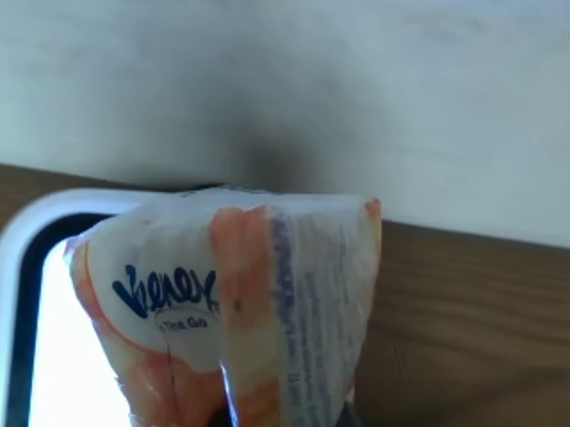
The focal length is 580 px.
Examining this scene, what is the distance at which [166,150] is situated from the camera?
0.220 m

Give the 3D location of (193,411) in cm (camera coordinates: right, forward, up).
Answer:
(-1.5, 9.0, -3.2)

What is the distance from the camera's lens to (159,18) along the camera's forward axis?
16.7cm

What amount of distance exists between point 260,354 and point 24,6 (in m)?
0.137

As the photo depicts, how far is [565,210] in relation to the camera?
0.272 meters

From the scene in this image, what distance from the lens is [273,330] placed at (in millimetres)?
71

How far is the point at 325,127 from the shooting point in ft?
0.692

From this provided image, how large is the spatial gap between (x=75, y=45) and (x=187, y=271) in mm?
120

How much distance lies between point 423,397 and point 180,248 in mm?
194

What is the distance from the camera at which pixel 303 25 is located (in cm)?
17.3

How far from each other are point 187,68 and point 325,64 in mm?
43

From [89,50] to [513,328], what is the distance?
0.725 feet

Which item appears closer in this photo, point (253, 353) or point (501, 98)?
point (253, 353)

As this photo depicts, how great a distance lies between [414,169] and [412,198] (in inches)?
0.95

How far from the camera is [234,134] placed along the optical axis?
211 millimetres

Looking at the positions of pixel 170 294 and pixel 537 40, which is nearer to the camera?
pixel 170 294

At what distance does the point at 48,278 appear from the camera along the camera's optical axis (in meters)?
0.143

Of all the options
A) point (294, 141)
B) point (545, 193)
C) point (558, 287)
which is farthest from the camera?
point (558, 287)

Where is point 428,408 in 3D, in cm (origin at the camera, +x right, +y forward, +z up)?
(6.1, 24.3, -8.3)

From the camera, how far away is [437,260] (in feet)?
0.927

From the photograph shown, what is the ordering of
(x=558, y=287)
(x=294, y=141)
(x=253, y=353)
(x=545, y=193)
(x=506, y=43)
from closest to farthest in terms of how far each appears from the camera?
(x=253, y=353), (x=506, y=43), (x=294, y=141), (x=545, y=193), (x=558, y=287)

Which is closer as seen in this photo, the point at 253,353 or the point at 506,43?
the point at 253,353

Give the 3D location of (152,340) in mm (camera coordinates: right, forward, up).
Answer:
(-21, 88, -20)
